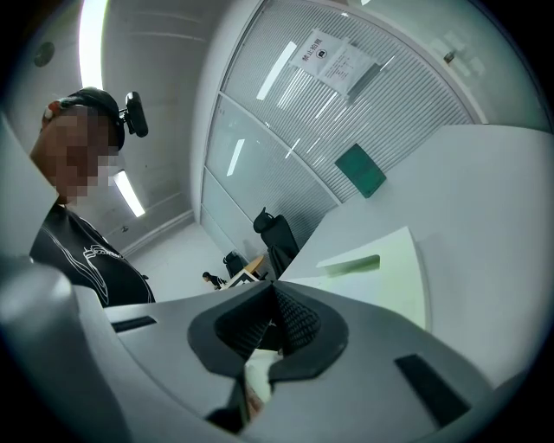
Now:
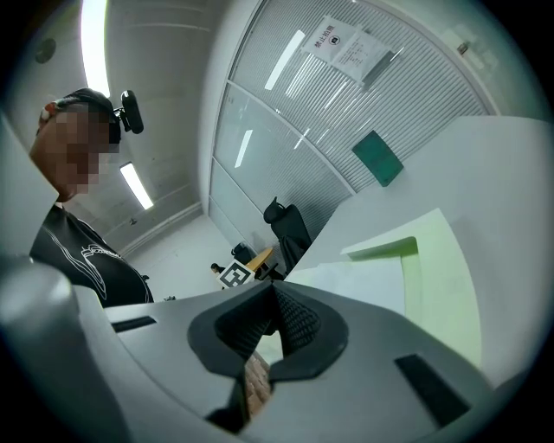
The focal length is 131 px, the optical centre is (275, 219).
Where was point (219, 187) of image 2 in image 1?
[210, 196]
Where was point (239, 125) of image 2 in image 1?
[230, 135]
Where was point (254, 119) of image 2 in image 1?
[245, 131]
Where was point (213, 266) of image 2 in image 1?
[205, 274]
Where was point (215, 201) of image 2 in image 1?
[206, 209]
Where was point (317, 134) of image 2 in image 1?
[303, 147]
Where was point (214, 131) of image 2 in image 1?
[206, 141]
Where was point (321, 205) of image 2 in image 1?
[308, 215]
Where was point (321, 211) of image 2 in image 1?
[308, 221]
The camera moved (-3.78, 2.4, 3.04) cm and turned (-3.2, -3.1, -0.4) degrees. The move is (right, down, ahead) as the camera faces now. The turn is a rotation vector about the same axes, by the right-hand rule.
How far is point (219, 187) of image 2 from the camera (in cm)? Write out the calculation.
Same point in image 1: (210, 196)
Lens distortion: small
Without the rotation = (210, 196) rotated by (3.2, 3.1, 0.4) degrees = (218, 189)
Parallax in y = 189 − 187 = 2 px, too small to triangulate
Depth by eye ≈ 231.7 cm
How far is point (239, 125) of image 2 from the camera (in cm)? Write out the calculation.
Same point in image 1: (230, 135)
Lens distortion: too large to triangulate
Depth by eye ≈ 125.5 cm
